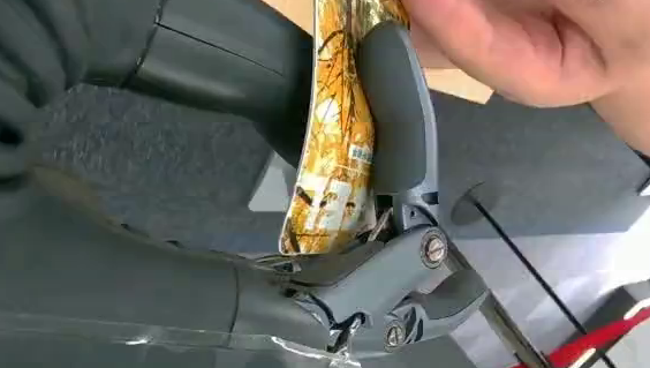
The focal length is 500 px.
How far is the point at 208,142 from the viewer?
1488 mm

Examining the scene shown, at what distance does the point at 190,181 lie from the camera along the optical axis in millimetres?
1565

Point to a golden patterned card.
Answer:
[338, 102]

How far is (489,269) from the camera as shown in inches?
127.08

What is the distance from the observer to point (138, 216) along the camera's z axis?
157.6 cm

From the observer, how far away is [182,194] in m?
1.59

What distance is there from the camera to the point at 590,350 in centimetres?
152.4

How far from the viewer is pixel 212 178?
159.7 centimetres

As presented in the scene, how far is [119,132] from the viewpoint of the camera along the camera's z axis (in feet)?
4.39
